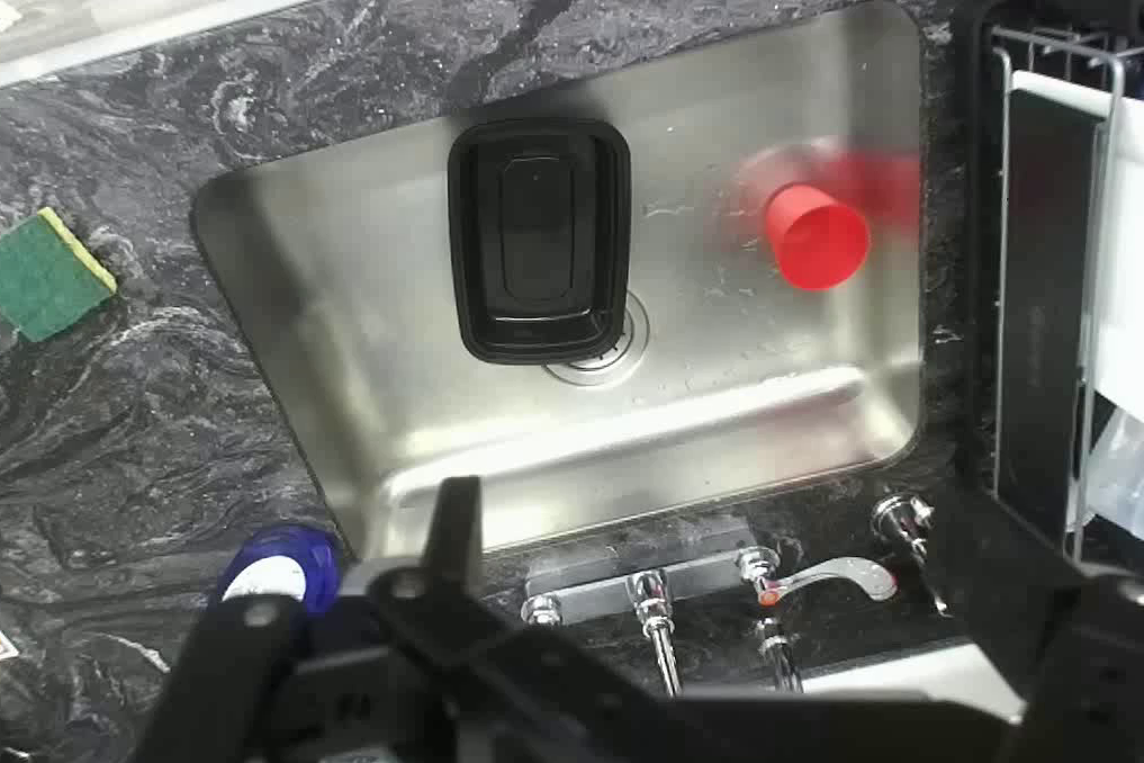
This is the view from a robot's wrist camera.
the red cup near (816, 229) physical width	9.1 centimeters
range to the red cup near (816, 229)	67.3 centimeters
